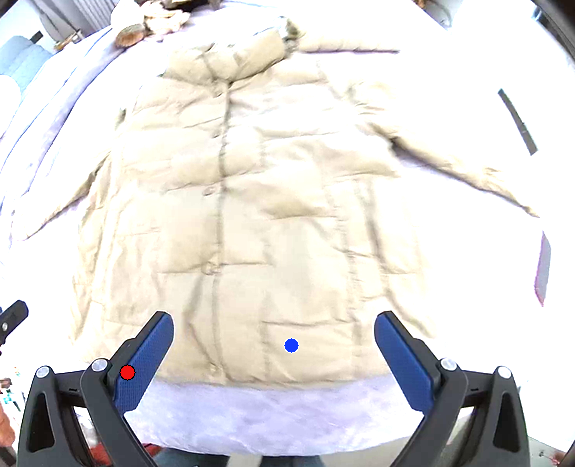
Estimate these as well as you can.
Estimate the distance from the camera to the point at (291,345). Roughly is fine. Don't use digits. Twenty-four centimetres.
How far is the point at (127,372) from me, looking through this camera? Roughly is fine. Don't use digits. Six centimetres.
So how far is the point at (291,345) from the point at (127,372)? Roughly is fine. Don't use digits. Twenty centimetres.
